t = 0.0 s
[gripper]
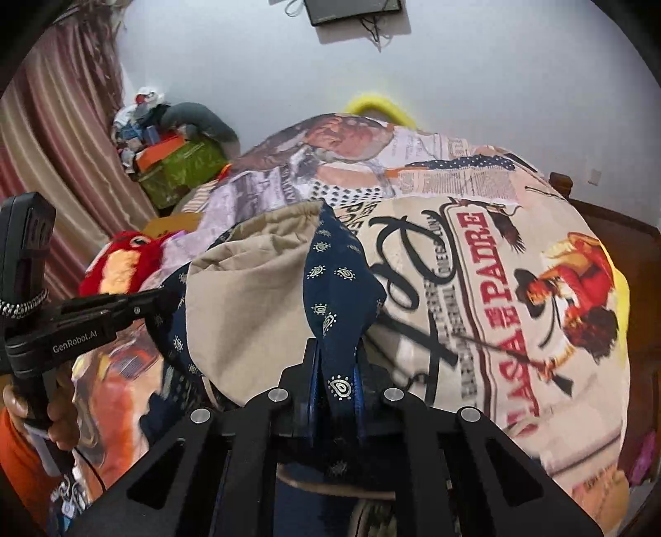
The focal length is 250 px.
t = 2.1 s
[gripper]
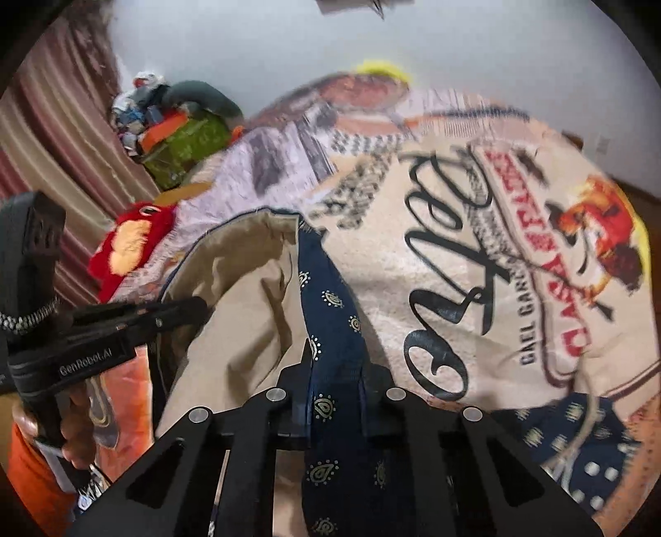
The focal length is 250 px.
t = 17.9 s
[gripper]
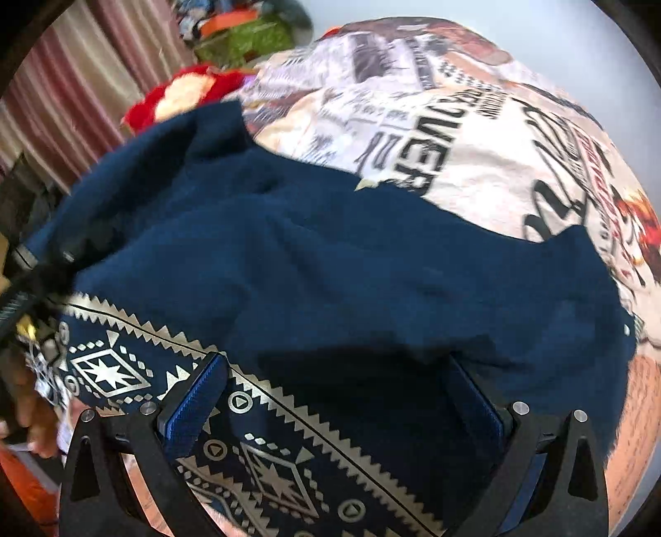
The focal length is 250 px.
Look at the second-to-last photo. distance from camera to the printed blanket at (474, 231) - 7.5 inches
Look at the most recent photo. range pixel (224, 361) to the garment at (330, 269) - 2.6 inches
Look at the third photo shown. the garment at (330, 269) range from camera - 4.9 inches
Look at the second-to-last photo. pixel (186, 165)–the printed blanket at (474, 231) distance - 47.3 inches
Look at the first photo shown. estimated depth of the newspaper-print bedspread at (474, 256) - 9.3 inches
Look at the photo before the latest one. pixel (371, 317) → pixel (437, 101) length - 16.9 inches
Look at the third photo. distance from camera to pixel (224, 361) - 4.1 inches
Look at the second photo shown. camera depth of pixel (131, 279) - 14.1 inches
